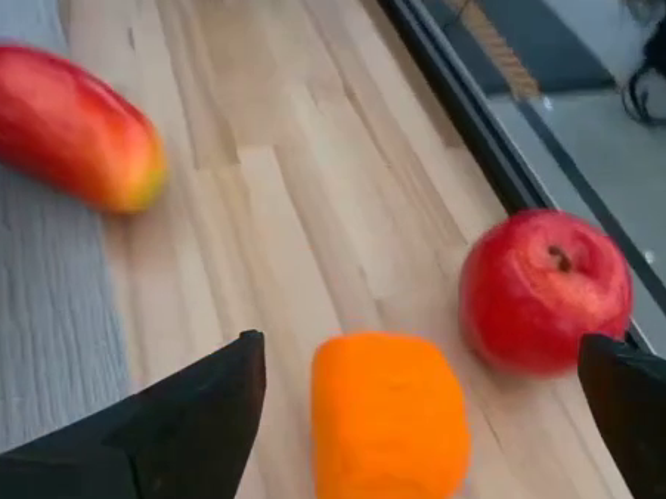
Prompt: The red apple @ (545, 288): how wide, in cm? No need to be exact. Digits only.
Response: 8

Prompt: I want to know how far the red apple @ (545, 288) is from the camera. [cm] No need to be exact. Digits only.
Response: 20

